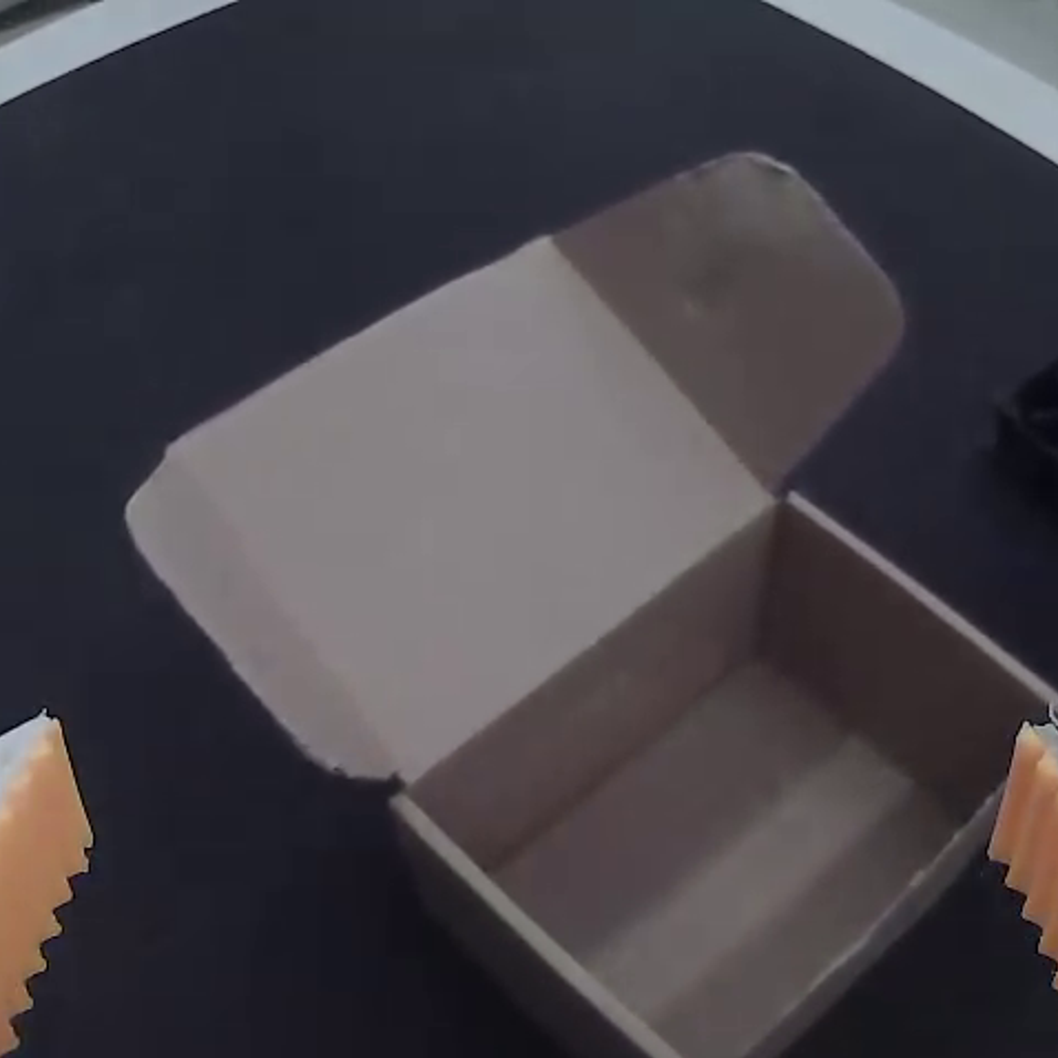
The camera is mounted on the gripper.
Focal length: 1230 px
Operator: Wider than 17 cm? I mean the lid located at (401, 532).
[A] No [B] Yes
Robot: A
